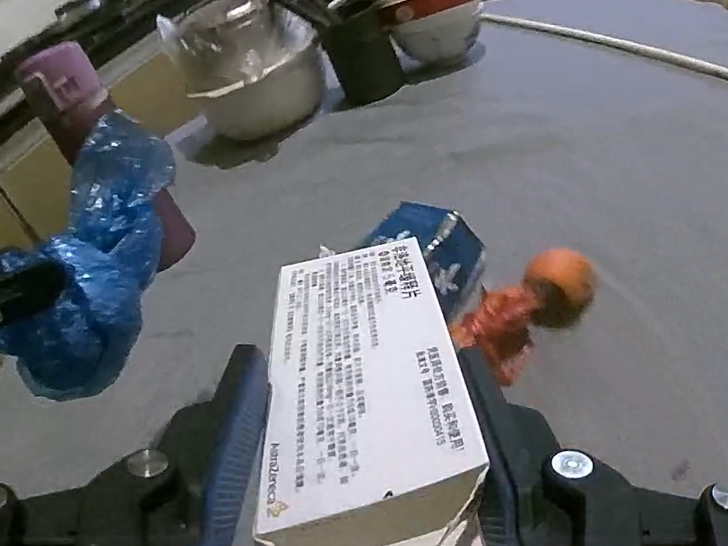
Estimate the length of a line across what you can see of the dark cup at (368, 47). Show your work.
Physical size ≈ 7.2 cm
Endpoints: (330, 63), (390, 38)
Size in the image = √((390 − 330)² + (63 − 38)²) = 65 px
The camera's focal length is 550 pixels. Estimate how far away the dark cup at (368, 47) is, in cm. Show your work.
Distance = focal length × physical size ÷ size in the image = 550 × 7.2 ÷ 65 = 60.9 cm
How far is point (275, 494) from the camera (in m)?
0.093
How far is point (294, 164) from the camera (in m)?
0.558
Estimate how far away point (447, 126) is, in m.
0.509
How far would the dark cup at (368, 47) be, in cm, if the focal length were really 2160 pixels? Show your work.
Distance = focal length × physical size ÷ size in the image = 2160 × 7.2 ÷ 65 = 239.3 cm
